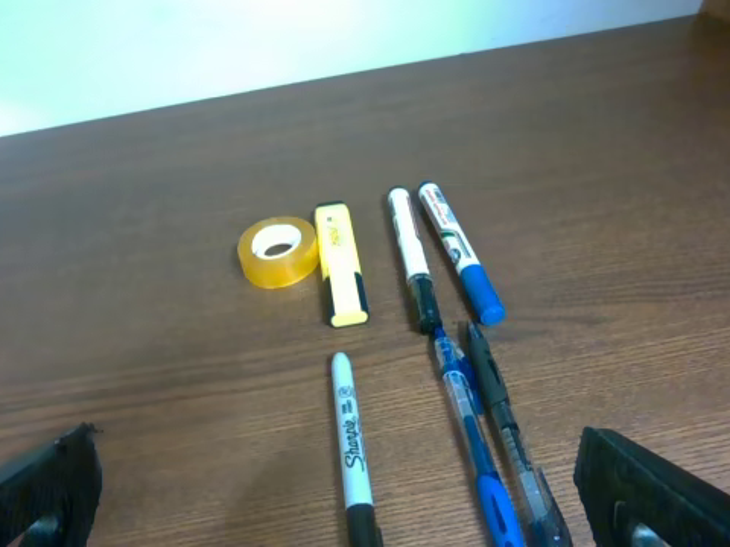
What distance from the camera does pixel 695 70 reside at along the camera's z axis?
51.3 cm

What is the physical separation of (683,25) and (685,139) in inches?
11.20

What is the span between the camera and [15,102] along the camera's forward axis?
1.735 feet

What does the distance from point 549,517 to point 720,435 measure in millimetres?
96

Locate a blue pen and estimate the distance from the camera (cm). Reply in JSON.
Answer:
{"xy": [470, 441], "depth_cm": 23.8}

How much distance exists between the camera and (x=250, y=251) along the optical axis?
0.335 metres

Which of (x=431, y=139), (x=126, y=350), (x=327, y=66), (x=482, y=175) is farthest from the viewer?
(x=327, y=66)

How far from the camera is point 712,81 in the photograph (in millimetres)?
493

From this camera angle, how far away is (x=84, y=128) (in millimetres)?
542

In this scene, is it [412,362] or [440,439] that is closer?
[440,439]

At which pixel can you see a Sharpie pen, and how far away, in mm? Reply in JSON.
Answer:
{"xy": [347, 441], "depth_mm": 236}

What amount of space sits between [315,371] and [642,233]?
0.784 feet

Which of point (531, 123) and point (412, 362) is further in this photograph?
point (531, 123)

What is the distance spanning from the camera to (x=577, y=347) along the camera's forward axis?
27.8 cm

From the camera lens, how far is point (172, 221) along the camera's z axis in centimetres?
39.7

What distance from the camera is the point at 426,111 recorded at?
496mm

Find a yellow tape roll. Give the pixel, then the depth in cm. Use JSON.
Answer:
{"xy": [277, 249], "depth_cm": 34.2}

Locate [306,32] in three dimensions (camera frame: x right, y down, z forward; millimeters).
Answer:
(-66, -270, 547)

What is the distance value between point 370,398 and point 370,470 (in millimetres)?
39

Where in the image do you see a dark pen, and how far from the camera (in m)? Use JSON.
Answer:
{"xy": [499, 403], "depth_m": 0.248}

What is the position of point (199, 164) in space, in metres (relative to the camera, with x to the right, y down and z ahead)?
(-0.156, -0.103, 0.459)
